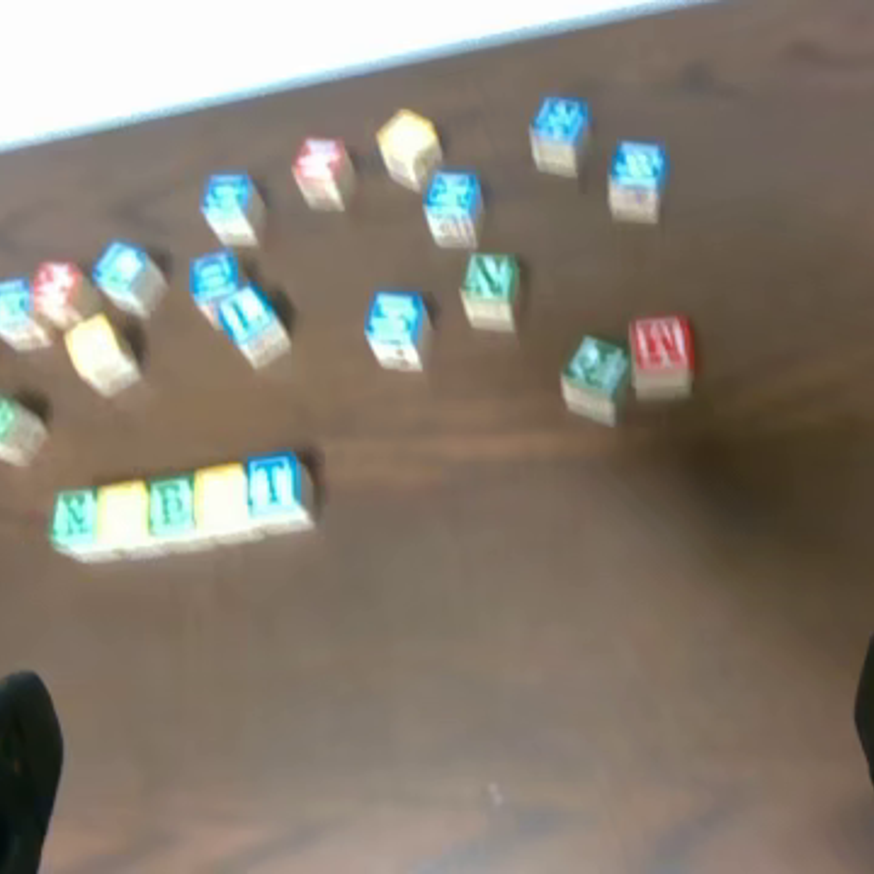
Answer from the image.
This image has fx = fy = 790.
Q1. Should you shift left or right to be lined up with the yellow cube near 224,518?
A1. left

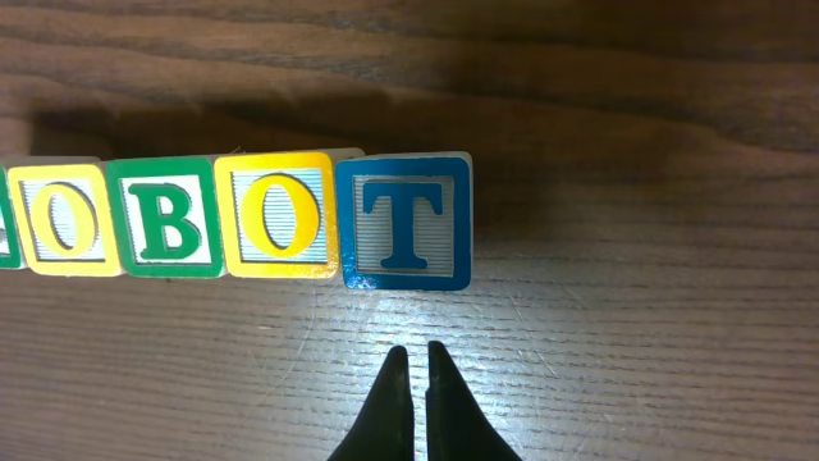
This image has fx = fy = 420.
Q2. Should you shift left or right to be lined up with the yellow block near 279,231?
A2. left

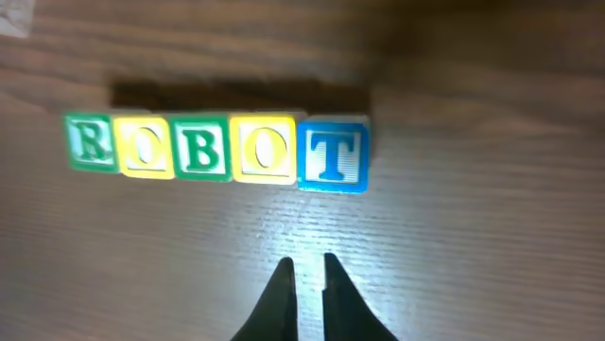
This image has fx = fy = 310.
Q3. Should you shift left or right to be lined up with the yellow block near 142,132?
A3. left

